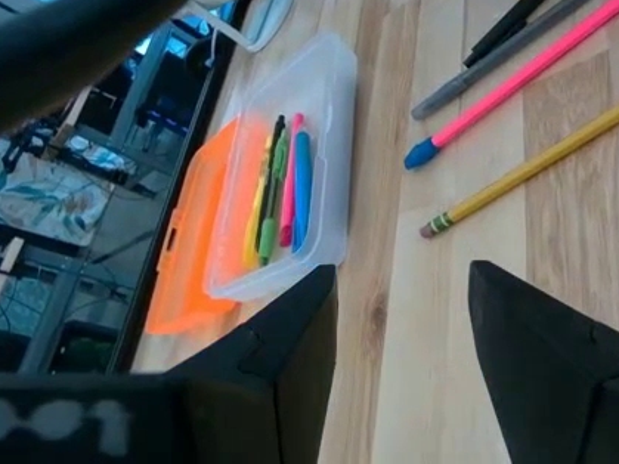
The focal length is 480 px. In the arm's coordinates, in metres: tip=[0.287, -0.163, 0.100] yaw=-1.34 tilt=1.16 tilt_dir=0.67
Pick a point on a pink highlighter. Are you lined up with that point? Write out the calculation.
Pink highlighter: pixel (299, 117)
Spot straight below the gripper: (609, 385)
Error right in the picture: about -0.196 m
Error up in the picture: about 0.276 m
Picture right, in the arm's axes = (cos(yaw), sin(yaw)) = (cos(-1.34), sin(-1.34)) = (0.229, -0.973)
Picture up, in the arm's axes = (-sin(yaw), cos(yaw)) = (0.973, 0.229)
Move = error right * picture right + error up * picture up = -0.196 * (0.229, -0.973) + 0.276 * (0.973, 0.229) = (0.224, 0.254) m
Target = tip + move = (0.287, -0.163) + (0.224, 0.254) = (0.511, 0.091) m
Distance to move = sqrt(0.224^2 + 0.254^2) = 0.339 m
Lined up (within 0.02 m)? 0.339 >= 0.02, so no
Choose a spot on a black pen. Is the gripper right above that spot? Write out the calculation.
Black pen: pixel (510, 25)
Spot straight below the gripper: (609, 385)
Error right in the picture: about 0.008 m (as if seen from straight overhead; perspective puts the point's pixel left of the landing spot)
Error up in the picture: about 0.205 m
Picture right, in the arm's axes = (cos(yaw), sin(yaw)) = (cos(-1.34), sin(-1.34)) = (0.229, -0.973)
Picture up, in the arm's axes = (-sin(yaw), cos(yaw)) = (0.973, 0.229)
Move = error right * picture right + error up * picture up = 0.008 * (0.229, -0.973) + 0.205 * (0.973, 0.229) = (0.201, 0.039) m
Target = tip + move = (0.287, -0.163) + (0.201, 0.039) = (0.488, -0.124) m
Distance to move = sqrt(0.201^2 + 0.039^2) = 0.205 m
Lined up (within 0.02 m)? 0.205 >= 0.02, so no
